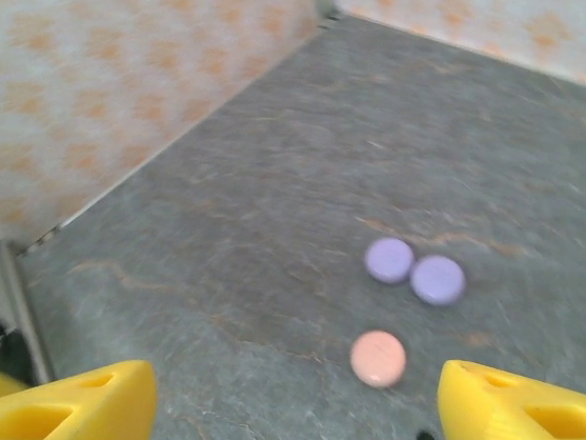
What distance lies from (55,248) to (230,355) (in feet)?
1.217

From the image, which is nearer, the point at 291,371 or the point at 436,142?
the point at 291,371

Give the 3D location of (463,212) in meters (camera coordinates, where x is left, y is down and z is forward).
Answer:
(-0.186, -0.009, 0.446)

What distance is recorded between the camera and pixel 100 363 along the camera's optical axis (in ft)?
1.565

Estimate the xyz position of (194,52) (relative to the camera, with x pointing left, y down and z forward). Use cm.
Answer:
(17.3, -29.4, 72.2)

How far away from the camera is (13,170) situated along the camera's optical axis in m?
0.642

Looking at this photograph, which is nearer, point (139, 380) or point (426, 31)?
point (139, 380)

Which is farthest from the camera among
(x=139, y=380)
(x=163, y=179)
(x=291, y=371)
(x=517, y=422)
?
(x=163, y=179)

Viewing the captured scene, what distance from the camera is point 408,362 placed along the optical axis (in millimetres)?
372

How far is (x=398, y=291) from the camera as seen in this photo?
0.416m

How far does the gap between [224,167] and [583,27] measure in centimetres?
48.8

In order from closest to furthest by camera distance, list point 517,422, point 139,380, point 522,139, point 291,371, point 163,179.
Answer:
point 517,422 → point 139,380 → point 291,371 → point 522,139 → point 163,179

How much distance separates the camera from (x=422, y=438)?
329 mm

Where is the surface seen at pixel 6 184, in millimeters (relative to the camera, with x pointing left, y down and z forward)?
(452, -56, 647)

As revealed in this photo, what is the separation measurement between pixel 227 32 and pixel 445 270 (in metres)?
0.584

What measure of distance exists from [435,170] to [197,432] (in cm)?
38.6

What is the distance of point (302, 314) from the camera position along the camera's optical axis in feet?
1.424

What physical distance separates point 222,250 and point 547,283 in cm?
35.6

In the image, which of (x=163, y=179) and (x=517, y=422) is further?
(x=163, y=179)

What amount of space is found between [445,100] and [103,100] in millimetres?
531

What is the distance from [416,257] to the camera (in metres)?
0.432

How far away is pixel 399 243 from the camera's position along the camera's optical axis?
16.75 inches

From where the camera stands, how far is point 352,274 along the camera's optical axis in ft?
1.456
